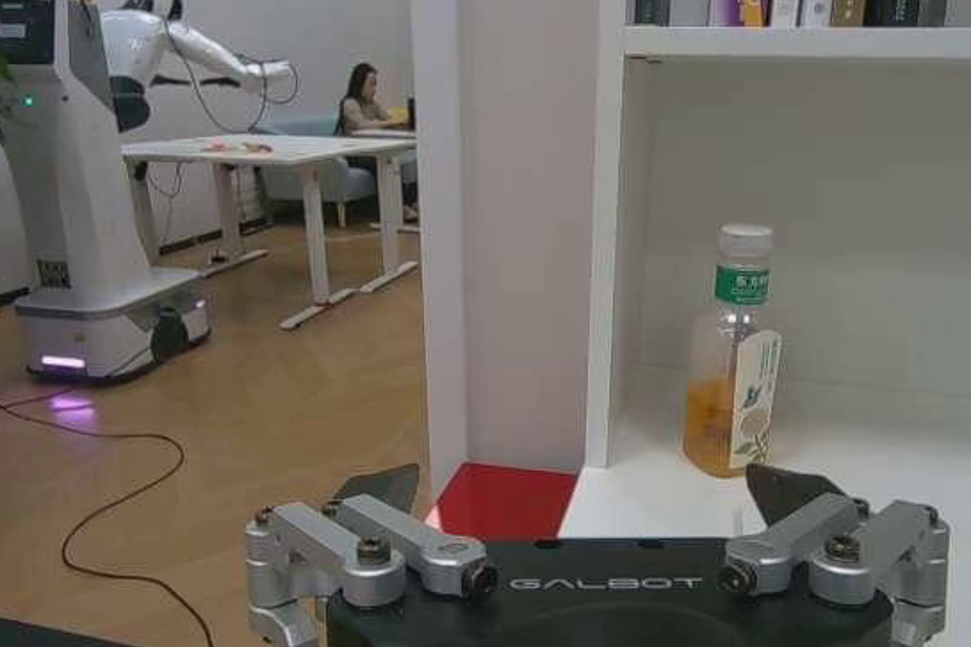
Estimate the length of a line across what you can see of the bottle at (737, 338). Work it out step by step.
Real span ≈ 20.4 cm
Edge pixels: (720, 477), (751, 226)
Span in pixels = √((751 − 720)² + (477 − 226)²) = 253 px
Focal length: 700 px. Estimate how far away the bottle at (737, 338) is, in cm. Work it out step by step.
Distance = focal length × real span / span in pixels = 700 × 20.4 / 253 = 56.4 cm
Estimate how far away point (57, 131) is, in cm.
221.9
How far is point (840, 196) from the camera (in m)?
0.697
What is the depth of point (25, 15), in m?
2.135
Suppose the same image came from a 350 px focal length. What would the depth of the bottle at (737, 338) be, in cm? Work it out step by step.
Distance = focal length × real span / span in pixels = 350 × 20.4 / 253 = 28.2 cm
